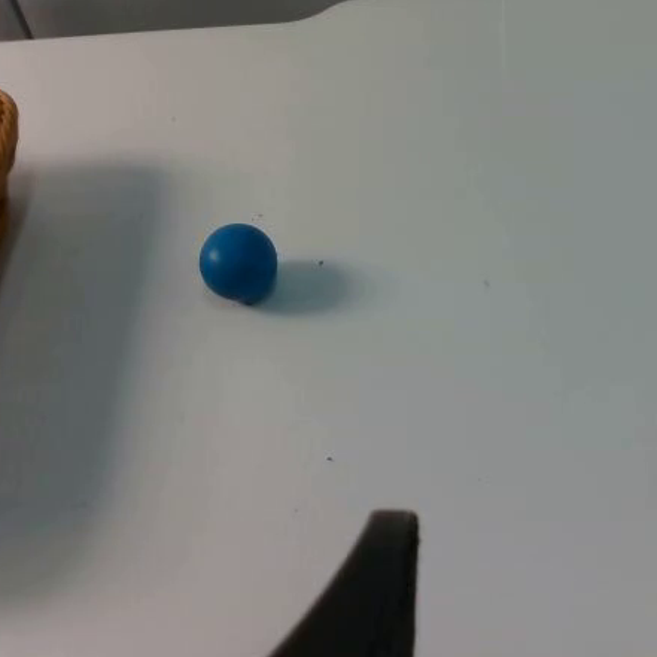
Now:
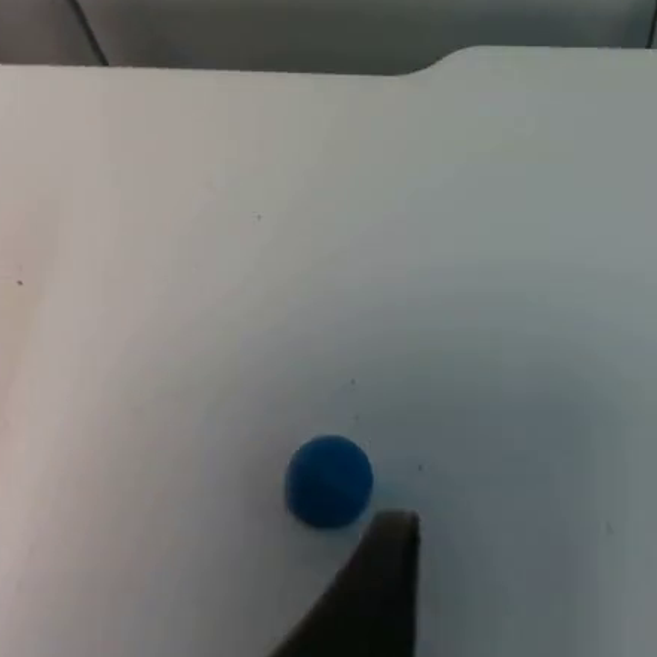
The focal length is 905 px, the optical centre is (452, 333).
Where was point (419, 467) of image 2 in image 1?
[321, 263]
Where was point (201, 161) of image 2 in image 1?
[123, 95]
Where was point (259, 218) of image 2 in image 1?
[174, 124]
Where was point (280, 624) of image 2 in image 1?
[204, 375]
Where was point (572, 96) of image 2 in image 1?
[434, 28]
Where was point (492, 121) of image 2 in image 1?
[368, 49]
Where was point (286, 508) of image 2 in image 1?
[206, 301]
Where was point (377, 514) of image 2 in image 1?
[286, 293]
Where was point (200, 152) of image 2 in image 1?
[122, 90]
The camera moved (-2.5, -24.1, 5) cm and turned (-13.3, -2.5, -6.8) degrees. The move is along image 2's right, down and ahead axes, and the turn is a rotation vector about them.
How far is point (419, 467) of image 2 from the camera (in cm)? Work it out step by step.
Match in image 1: (321, 263)
Lens distortion: small
With the camera's turn undone = (321, 263) rotated by (13.3, 2.5, 6.8) degrees = (378, 32)
Parallax in y = 32 - 467 = -435 px
Pixels from centre = 32 - 333 = -301 px
Depth = (focal length * move down - pixels from centre * move ahead) / parallax = (905 * (-24.1) - (-301) * 5) / (-435) = (-21810.5 - (-1505)) / (-435) = -20305.5 / (-435) = 46.7 cm
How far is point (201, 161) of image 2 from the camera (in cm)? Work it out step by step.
Match in image 1: (123, 95)
Lens distortion: small
With the camera's turn undone = (123, 95) rotated by (13.3, 2.5, 6.8) degrees = (183, -183)
Parallax in y = -183 - 161 = -344 px
Pixels from centre = -183 - 333 = -516 px
Depth = (focal length * move down - pixels from centre * move ahead) / parallax = (905 * (-24.1) - (-516) * 5) / (-344) = (-21810.5 - (-2580)) / (-344) = -19230.5 / (-344) = 55.9 cm
